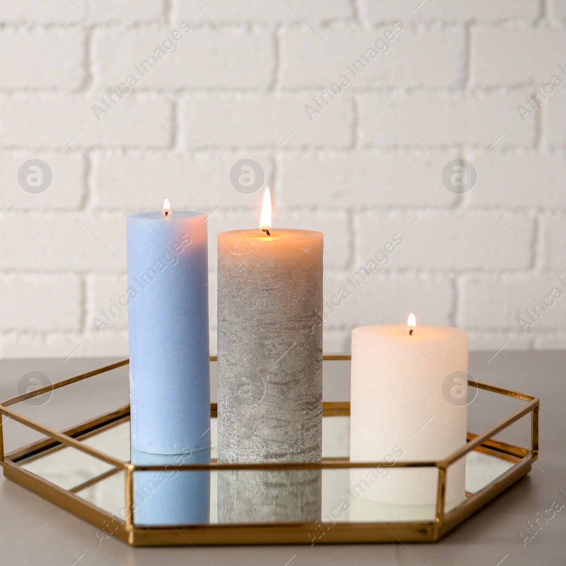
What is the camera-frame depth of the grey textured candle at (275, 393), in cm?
130.1
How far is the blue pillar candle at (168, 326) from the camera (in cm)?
134.0
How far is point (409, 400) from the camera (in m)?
1.267
